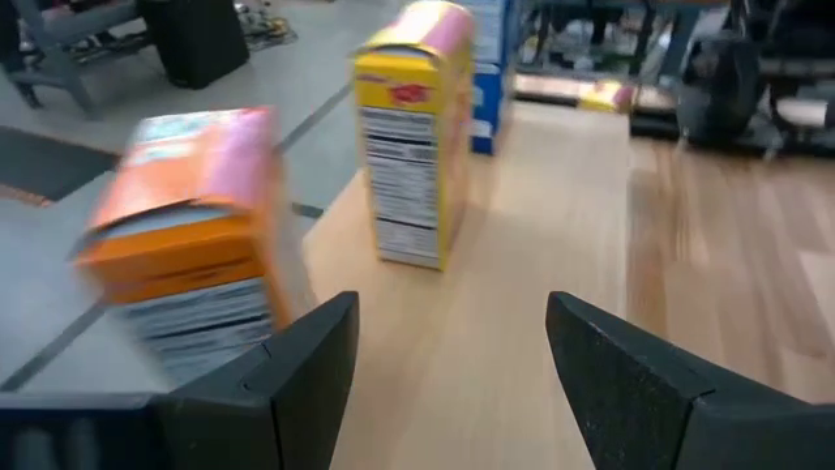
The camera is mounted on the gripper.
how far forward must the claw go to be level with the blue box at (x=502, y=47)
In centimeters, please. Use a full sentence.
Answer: The forward distance from the fingertips along the tool axis to the blue box at (x=502, y=47) is 21.2 centimeters.
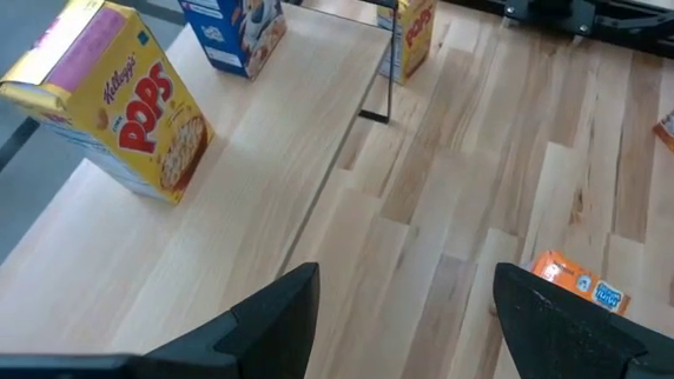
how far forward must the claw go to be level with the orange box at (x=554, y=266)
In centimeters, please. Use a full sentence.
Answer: The forward distance from the fingertips along the tool axis to the orange box at (x=554, y=266) is 17.8 centimeters.
